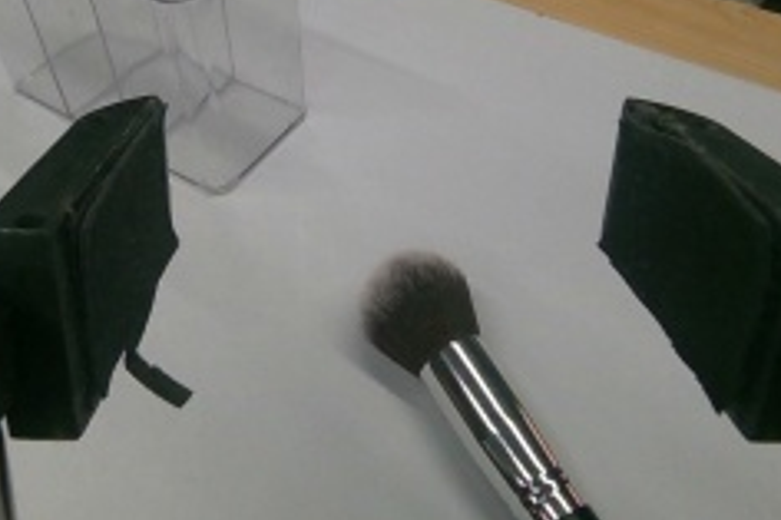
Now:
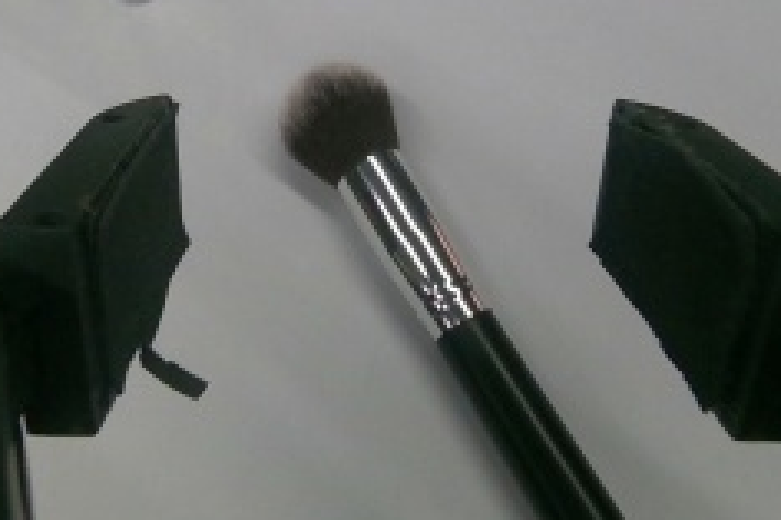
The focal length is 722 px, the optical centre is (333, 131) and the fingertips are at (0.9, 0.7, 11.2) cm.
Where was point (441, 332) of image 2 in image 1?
out of view
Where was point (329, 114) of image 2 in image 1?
[412, 297]
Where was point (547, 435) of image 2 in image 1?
out of view
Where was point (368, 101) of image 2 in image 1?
[449, 285]
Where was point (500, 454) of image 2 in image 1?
out of view
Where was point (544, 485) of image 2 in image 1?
out of view
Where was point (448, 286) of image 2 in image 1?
[543, 478]
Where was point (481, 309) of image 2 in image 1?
[580, 504]
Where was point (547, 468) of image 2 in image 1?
out of view
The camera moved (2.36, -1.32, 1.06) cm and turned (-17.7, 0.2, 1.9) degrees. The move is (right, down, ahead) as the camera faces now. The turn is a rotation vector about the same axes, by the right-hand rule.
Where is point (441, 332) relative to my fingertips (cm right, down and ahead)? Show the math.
Match in image 1: out of view, so can't triangulate
Depth ≈ 17.7 cm
Right of the camera = (x - centre x) × depth / focal length = (441 - 333) × 17.7 / 722 = 2.6 cm
Down from the camera = (y - centre y) × depth / focal length = (332 - 131) × 17.7 / 722 = 4.9 cm
From the fingertips = (right, down, depth) - fingertips = (2.6, 4.9, 17.7) - (0.9, 0.7, 11.2) = (1.7, 4.2, 6.5) cm
Between the fingers? no
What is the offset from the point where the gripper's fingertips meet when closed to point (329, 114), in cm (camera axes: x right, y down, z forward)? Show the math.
Match in image 1: (412, 297)
Lens distortion: small
With the camera's turn undone = (412, 297) rotated by (17.7, -0.2, -1.9) degrees = (409, 68)
Disparity in x = 409 - 329 = 80 px
Pixels from centre = 409 - 333 = 76 px
Depth = (focal length × move right - pixels from centre × move ahead) / disparity = (722 × 2.36 - 76 × 1.06) / 80 = (1703.92 - 80.56) / 80 = 1623.36 / 80 = 20.3 cm
Right of the camera = (x - centre x) × depth / focal length = (329 - 333) × 20.3 / 722 = -0.1 cm
Down from the camera = (y - centre y) × depth / focal length = (114 - 131) × 20.3 / 722 = -0.5 cm
From the fingertips = (right, down, depth) - fingertips = (-0.1, -0.5, 20.3) - (0.9, 0.7, 11.2) = (-1.0, -1.2, 9.1) cm
Between the fingers? no
